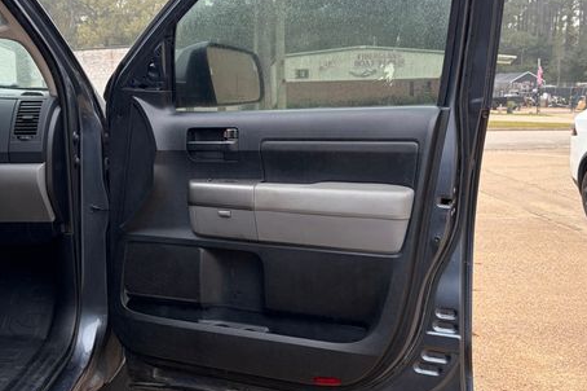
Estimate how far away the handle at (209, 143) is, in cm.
160.0
